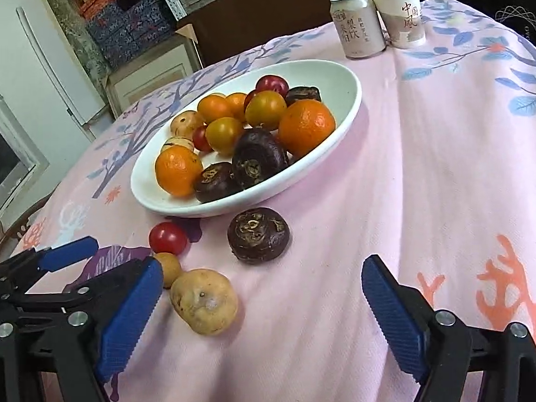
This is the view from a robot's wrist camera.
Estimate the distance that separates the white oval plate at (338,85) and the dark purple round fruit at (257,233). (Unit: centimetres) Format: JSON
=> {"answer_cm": 18.7}
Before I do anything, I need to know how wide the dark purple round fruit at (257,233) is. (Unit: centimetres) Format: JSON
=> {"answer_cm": 4.1}
